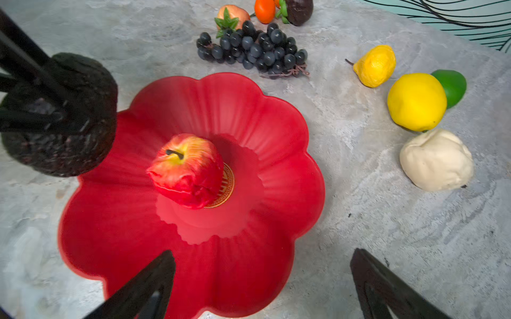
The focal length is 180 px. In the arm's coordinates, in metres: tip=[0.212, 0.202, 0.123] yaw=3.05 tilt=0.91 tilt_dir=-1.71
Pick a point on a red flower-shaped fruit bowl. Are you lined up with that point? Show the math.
Red flower-shaped fruit bowl: pixel (229, 242)
Spot straight below the gripper: (255, 254)
Gap right in the picture ≈ -0.028 m
Gap up in the picture ≈ 0.010 m
Picture right, in the arm's axes = (cos(yaw), sin(yaw)) = (cos(3.05), sin(3.05)) = (-0.996, 0.091)
Picture up, in the arm's axes = (-sin(yaw), cos(yaw)) = (-0.091, -0.996)
Move = gap right × picture right + gap up × picture up = -0.028 × (-0.996, 0.091) + 0.010 × (-0.091, -0.996) = (0.027, -0.013) m
Goal = tip + move = (0.212, 0.202) + (0.027, -0.013) = (0.239, 0.189) m
Distance to move = √(0.027² + (-0.013)²) = 0.030 m
Lined up (within 0.02 m)? 0.030 ≥ 0.02, so no
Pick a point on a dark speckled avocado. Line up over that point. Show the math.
Dark speckled avocado: pixel (62, 155)
Spot straight below the gripper: (255, 254)
Gap right in the picture ≈ -0.127 m
Gap up in the picture ≈ 0.057 m
Picture right, in the arm's axes = (cos(yaw), sin(yaw)) = (cos(3.05), sin(3.05)) = (-0.996, 0.091)
Picture up, in the arm's axes = (-sin(yaw), cos(yaw)) = (-0.091, -0.996)
Move = gap right × picture right + gap up × picture up = -0.127 × (-0.996, 0.091) + 0.057 × (-0.091, -0.996) = (0.121, -0.068) m
Goal = tip + move = (0.212, 0.202) + (0.121, -0.068) = (0.333, 0.134) m
Distance to move = √(0.121² + (-0.068)²) = 0.139 m
Lined up before moving (within 0.02 m)? 0.139 ≥ 0.02, so no
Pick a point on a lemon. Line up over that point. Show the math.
Lemon: pixel (416, 99)
Spot straight below the gripper: (255, 254)
Gap right in the picture ≈ 0.216 m
Gap up in the picture ≈ 0.174 m
Picture right, in the arm's axes = (cos(yaw), sin(yaw)) = (cos(3.05), sin(3.05)) = (-0.996, 0.091)
Picture up, in the arm's axes = (-sin(yaw), cos(yaw)) = (-0.091, -0.996)
Move = gap right × picture right + gap up × picture up = 0.216 × (-0.996, 0.091) + 0.174 × (-0.091, -0.996) = (-0.231, -0.154) m
Goal = tip + move = (0.212, 0.202) + (-0.231, -0.154) = (-0.019, 0.048) m
Distance to move = √((-0.231)² + (-0.154)²) = 0.278 m
Lined up before moving (within 0.02 m)? 0.278 ≥ 0.02, so no
